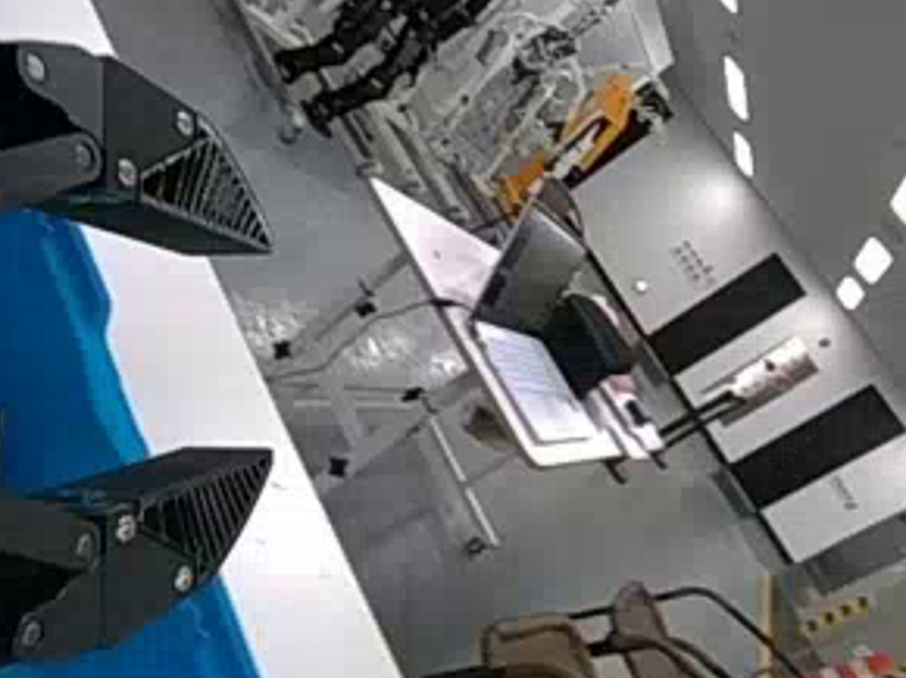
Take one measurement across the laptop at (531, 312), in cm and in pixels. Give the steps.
Physical span ≈ 39.2 cm
Edge pixels: (526, 207), (539, 438)
Span in the image = √((539 - 526)² + (438 - 207)²) = 231 px
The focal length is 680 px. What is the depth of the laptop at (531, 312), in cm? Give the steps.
Distance = focal length · physical span / span in the image = 680 · 39.2 / 231 = 115.4 cm
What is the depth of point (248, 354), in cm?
48.5
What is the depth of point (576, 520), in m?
3.472
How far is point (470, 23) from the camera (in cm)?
327.9
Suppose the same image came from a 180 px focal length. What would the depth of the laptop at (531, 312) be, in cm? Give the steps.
Distance = focal length · physical span / span in the image = 180 · 39.2 / 231 = 30.5 cm
